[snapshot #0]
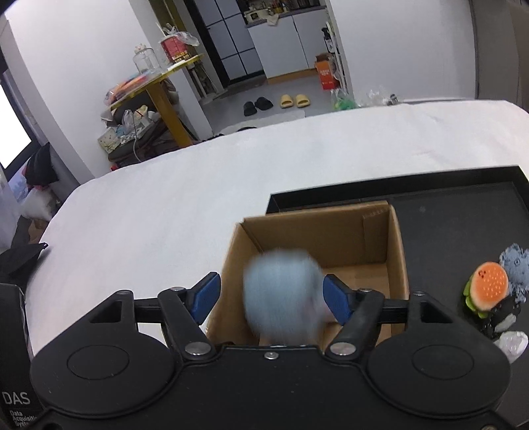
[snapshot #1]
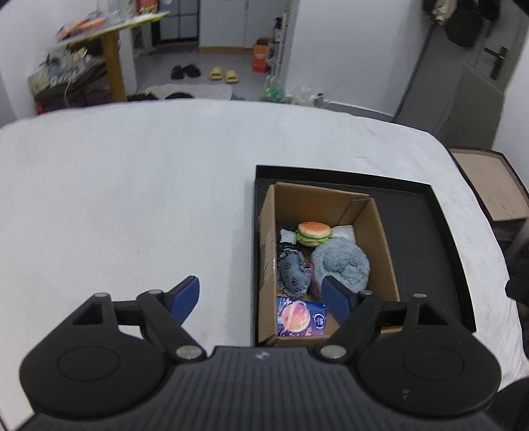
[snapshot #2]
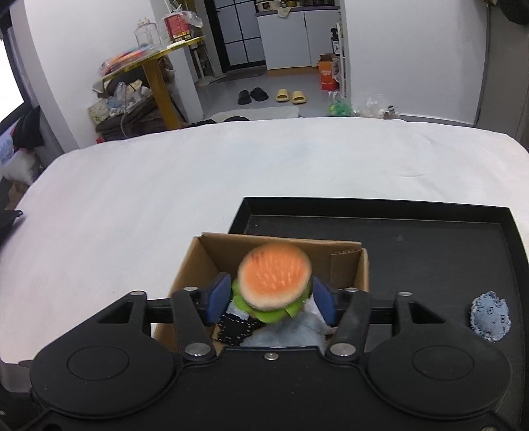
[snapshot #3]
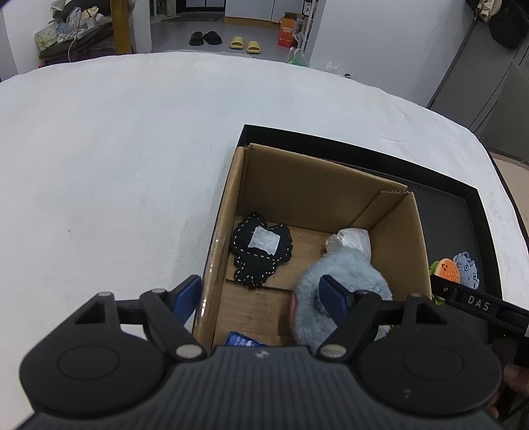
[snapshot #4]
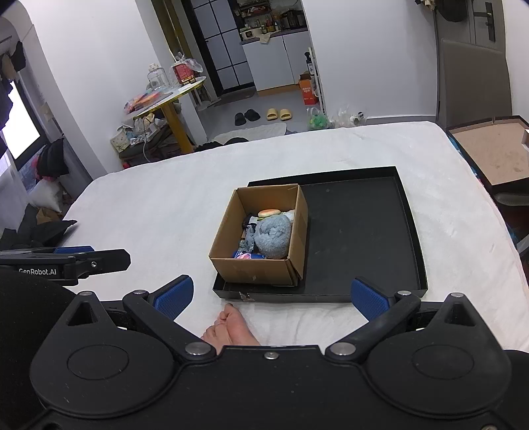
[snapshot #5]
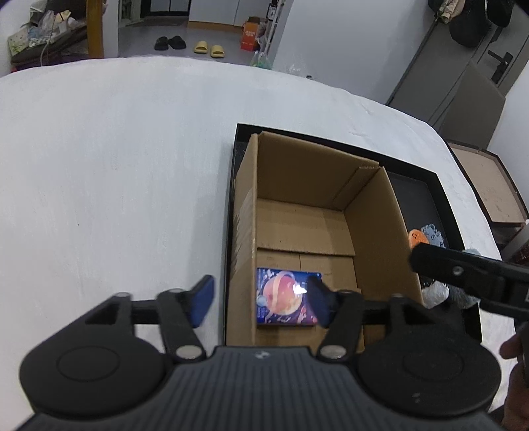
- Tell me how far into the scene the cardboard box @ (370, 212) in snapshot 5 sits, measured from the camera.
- 0.258 metres
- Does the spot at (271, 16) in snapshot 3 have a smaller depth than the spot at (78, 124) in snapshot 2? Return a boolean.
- false
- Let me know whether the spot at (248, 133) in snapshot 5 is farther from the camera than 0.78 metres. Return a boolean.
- false
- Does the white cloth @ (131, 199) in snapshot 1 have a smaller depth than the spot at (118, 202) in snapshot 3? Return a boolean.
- false
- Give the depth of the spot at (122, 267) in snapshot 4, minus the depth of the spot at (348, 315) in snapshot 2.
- 0.088 metres
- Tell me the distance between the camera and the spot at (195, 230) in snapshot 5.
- 0.262 metres
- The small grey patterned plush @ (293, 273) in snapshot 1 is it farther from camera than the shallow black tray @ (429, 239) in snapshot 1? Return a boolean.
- false
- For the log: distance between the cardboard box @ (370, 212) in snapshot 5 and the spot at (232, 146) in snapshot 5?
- 0.215 metres
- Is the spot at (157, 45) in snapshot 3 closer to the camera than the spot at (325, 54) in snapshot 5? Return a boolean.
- false
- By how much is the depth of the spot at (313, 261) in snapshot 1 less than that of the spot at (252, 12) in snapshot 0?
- 1.533 metres
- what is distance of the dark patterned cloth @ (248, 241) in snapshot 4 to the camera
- 0.504 metres
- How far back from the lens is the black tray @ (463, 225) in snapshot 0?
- 0.244 metres
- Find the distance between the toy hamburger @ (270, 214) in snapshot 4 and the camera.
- 0.526 metres
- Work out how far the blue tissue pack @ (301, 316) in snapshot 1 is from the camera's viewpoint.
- 0.280 metres
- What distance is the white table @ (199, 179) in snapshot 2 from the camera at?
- 0.458 metres
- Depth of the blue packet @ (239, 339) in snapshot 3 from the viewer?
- 0.163 metres
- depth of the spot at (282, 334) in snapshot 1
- 0.266 metres
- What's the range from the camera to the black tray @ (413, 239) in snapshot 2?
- 0.276 metres
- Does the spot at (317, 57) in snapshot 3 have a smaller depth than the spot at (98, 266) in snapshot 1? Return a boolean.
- false
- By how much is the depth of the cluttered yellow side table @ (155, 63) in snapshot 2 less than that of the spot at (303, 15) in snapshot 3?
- 0.361 metres
